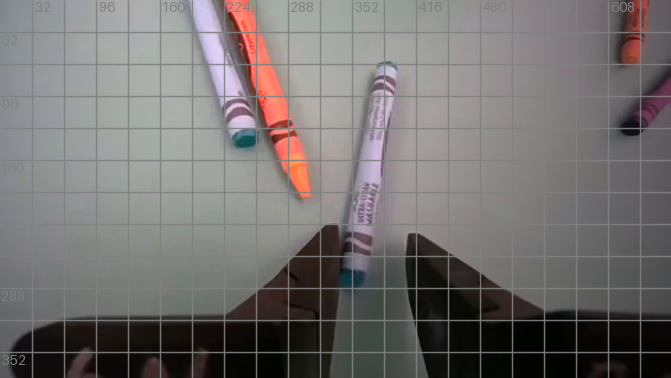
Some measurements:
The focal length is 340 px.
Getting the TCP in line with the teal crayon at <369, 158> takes 0.0 cm left and 2.5 cm up.
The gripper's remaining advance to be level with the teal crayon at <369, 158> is 1.8 cm.
